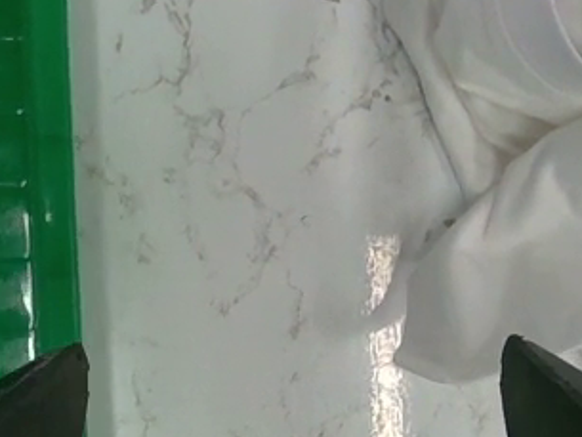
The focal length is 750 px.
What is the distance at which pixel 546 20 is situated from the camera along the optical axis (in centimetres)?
24.2

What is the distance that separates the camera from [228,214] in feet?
1.01

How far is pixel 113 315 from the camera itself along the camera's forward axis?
299 millimetres

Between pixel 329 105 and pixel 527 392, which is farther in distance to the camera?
pixel 329 105

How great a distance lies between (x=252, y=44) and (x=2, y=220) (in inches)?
4.73

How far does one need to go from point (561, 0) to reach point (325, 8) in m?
0.10

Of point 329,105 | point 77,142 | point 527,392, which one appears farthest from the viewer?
point 329,105

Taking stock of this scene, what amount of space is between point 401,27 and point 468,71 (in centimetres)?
4.6

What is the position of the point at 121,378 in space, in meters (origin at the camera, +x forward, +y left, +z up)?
(0.300, 0.069, -0.065)

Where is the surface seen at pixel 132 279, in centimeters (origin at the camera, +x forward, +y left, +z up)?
(30.0, 6.3, -2.5)

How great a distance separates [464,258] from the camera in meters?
0.30

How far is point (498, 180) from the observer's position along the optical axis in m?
0.31

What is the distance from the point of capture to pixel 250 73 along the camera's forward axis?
1.011 feet

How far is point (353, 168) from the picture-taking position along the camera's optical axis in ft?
1.04

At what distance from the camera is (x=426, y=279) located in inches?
12.22

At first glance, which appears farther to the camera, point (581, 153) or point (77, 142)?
point (77, 142)

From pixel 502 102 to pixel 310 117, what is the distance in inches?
3.06

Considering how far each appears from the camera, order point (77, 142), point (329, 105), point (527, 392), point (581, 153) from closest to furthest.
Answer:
point (527, 392)
point (581, 153)
point (77, 142)
point (329, 105)

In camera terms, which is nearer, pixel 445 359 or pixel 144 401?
pixel 445 359

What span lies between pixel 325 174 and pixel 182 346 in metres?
0.09

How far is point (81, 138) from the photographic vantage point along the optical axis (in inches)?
11.60

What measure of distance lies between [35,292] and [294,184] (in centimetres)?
11.2

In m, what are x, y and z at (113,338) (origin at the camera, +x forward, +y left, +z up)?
(0.299, 0.071, -0.048)
